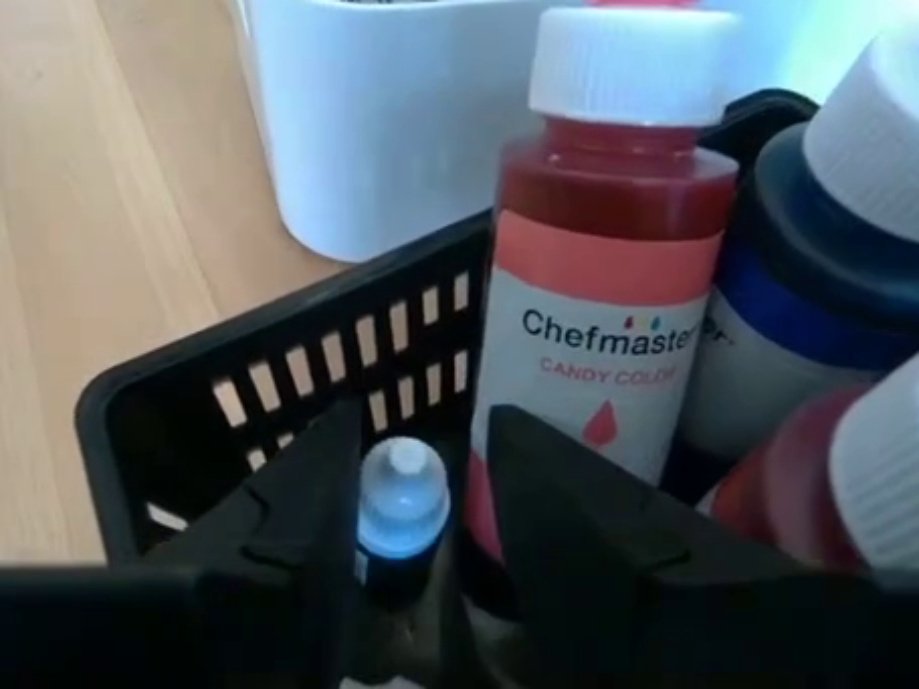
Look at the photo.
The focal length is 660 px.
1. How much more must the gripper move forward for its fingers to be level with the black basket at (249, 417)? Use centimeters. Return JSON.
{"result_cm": 1.0}
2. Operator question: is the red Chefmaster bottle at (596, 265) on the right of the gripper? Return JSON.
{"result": true}
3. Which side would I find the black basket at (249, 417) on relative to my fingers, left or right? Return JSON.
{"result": "left"}
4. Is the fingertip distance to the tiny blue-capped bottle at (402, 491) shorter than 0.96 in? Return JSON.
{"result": true}
